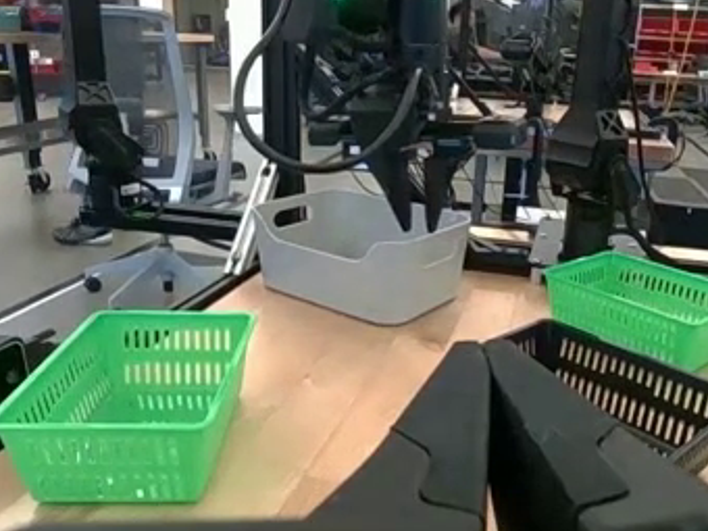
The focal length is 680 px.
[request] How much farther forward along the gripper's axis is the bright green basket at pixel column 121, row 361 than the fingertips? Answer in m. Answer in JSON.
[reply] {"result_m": 0.324}
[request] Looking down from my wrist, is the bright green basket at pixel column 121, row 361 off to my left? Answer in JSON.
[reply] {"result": true}
